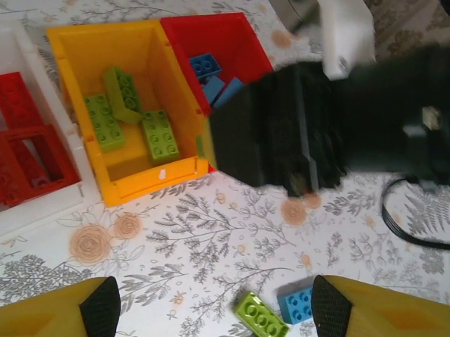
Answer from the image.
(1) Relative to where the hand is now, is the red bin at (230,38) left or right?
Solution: right
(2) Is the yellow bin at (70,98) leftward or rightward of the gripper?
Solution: left
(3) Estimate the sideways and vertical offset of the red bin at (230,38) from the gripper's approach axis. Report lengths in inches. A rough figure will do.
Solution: 1 in right; 3 in up
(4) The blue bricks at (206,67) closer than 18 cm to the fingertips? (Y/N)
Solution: N
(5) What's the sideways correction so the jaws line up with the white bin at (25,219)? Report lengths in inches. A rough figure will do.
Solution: 7 in left
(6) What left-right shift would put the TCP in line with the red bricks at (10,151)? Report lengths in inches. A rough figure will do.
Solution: 7 in left
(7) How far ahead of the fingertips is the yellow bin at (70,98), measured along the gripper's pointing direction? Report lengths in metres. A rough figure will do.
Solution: 0.21 m
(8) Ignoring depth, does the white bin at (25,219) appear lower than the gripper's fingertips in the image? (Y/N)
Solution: N
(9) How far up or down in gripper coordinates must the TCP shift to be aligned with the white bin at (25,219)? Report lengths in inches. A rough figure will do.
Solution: 3 in down
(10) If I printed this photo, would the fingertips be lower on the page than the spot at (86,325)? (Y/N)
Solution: N
